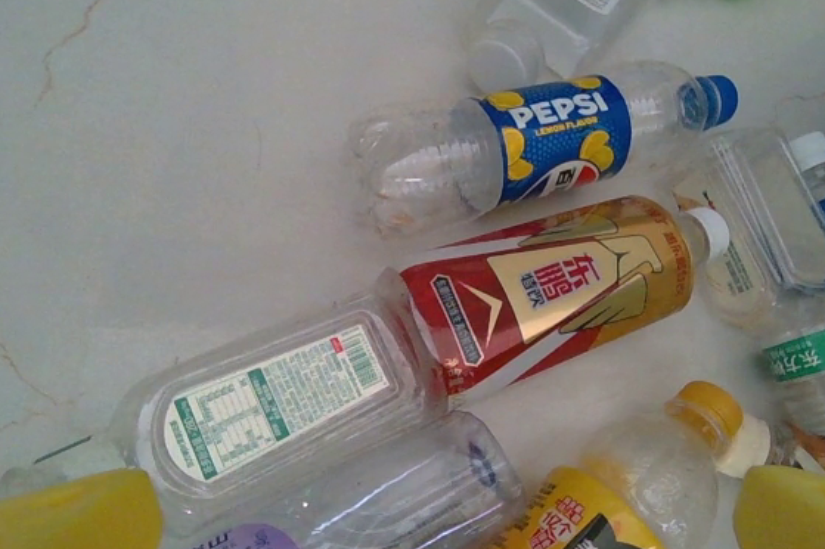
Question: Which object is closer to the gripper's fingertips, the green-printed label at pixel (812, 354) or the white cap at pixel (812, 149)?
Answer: The green-printed label

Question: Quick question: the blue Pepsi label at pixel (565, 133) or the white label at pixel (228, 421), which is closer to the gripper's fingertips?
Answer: The white label

